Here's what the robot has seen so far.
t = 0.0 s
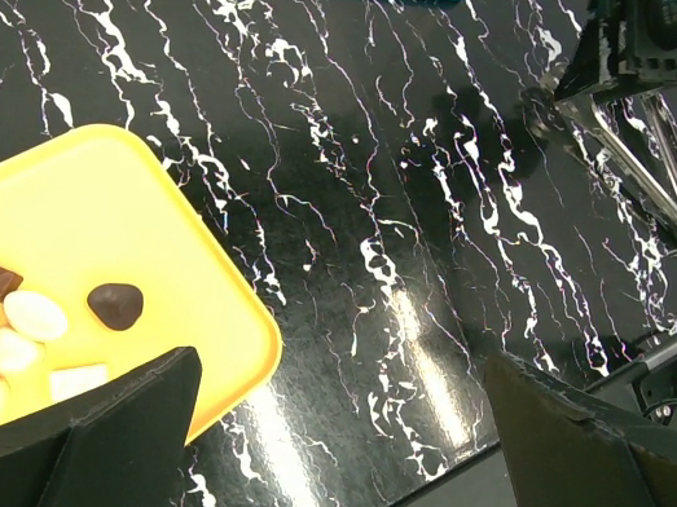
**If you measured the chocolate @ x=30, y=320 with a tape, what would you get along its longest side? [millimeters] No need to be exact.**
40 mm

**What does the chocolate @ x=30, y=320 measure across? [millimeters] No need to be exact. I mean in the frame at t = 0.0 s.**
26 mm

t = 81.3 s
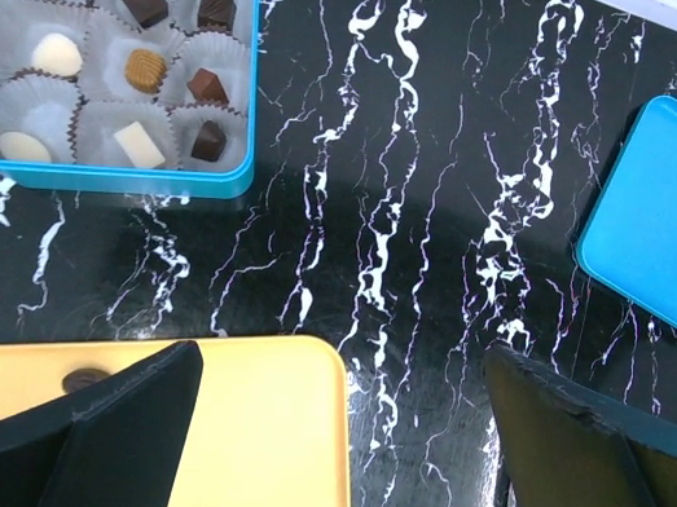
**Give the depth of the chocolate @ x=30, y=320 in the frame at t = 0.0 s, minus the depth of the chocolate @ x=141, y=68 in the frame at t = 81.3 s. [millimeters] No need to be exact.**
-58 mm

